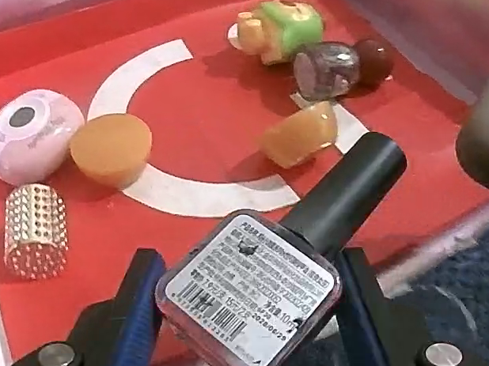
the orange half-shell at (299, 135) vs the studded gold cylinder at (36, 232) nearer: studded gold cylinder
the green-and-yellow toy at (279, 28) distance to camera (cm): 25.6
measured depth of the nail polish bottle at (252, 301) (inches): 3.9
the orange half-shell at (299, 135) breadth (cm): 2.1
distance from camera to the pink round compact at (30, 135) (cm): 20.3
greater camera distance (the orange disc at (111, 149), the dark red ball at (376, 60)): dark red ball
